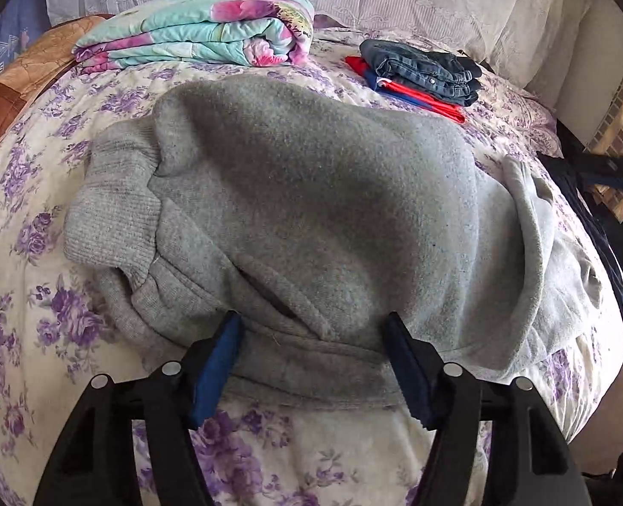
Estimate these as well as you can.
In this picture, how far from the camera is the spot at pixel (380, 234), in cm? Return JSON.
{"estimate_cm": 10.5}

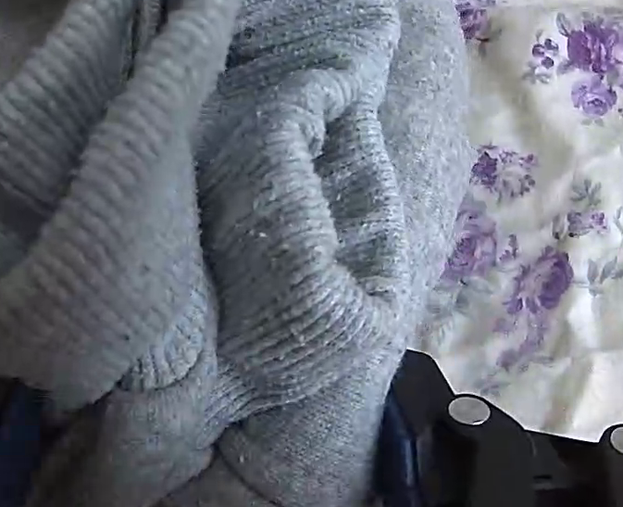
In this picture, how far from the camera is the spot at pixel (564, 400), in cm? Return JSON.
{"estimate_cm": 14.0}

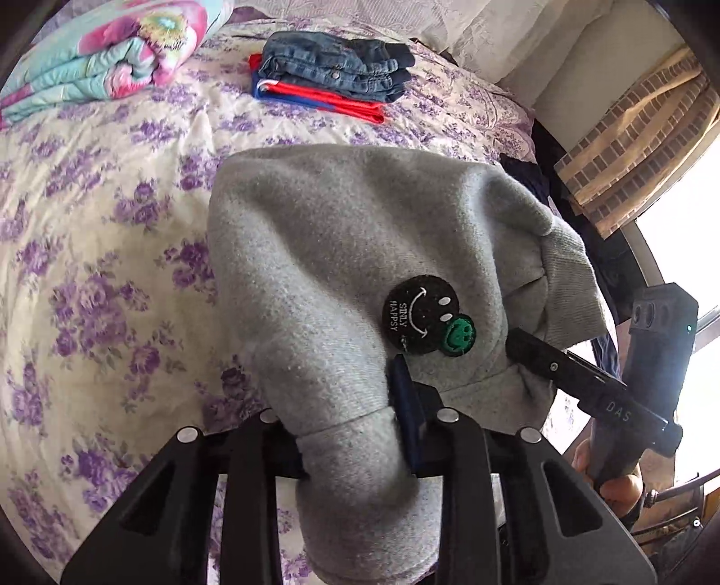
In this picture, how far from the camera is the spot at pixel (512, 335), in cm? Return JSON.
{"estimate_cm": 15.6}

